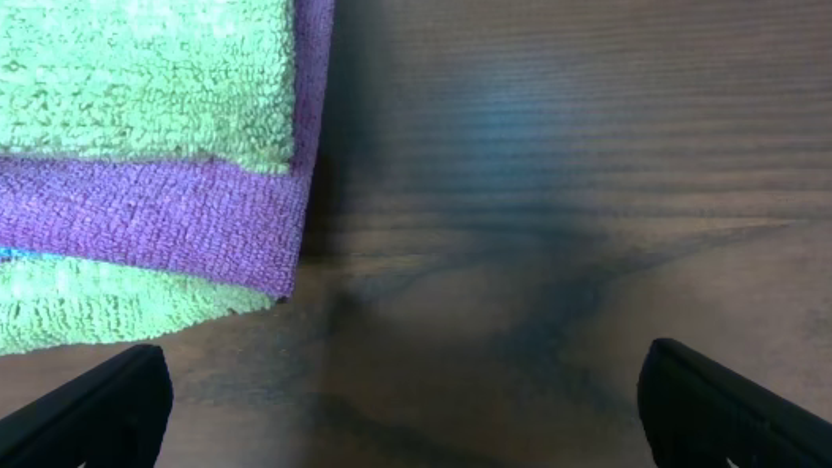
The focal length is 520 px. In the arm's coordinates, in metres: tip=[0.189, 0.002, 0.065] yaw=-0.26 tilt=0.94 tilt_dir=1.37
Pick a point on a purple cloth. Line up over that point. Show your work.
Purple cloth: pixel (92, 215)
Where the gripper would land: (410, 402)
Gap right in the picture ≈ -0.074 m
Gap up in the picture ≈ 0.035 m
Picture right, in the arm's axes = (cos(yaw), sin(yaw)) = (cos(-0.26), sin(-0.26)) = (0.966, -0.257)
Picture up, in the arm's axes = (-sin(yaw), cos(yaw)) = (0.257, 0.966)
Move = gap right · picture right + gap up · picture up = -0.074 · (0.966, -0.257) + 0.035 · (0.257, 0.966) = (-0.062, 0.053) m
New position = tip + move = (0.189, 0.002) + (-0.062, 0.053) = (0.127, 0.055) m
Distance to move = √((-0.062)² + 0.053²) = 0.082 m
Already lined up (within 0.02 m)? 0.082 ≥ 0.02, so no
